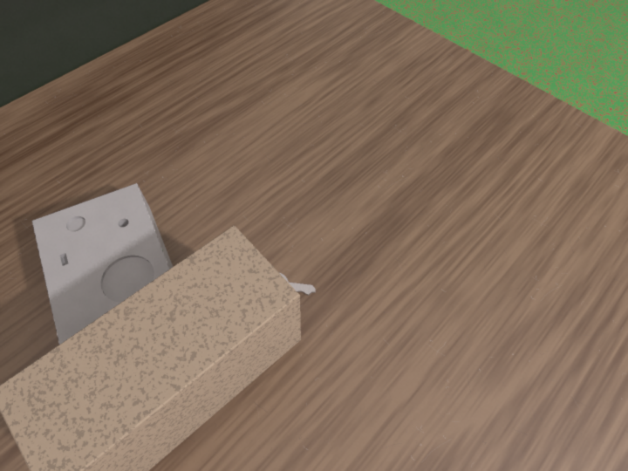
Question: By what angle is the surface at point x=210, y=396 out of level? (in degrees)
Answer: Approximately 90°.

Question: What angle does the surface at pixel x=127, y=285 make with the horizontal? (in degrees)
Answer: Approximately 0°.

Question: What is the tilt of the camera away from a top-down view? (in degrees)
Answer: Approximately 31°.

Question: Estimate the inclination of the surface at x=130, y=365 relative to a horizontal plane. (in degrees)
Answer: Approximately 0°.

